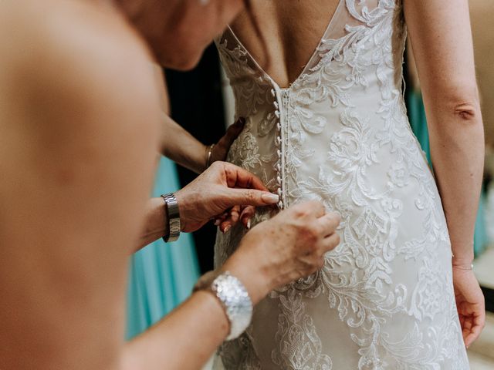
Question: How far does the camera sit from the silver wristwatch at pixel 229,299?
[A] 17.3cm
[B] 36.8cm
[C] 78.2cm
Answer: C

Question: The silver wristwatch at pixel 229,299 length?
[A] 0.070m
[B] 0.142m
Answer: A

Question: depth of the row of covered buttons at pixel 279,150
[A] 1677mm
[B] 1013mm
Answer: B

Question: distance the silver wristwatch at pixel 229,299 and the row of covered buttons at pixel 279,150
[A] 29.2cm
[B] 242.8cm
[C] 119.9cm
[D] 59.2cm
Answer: A

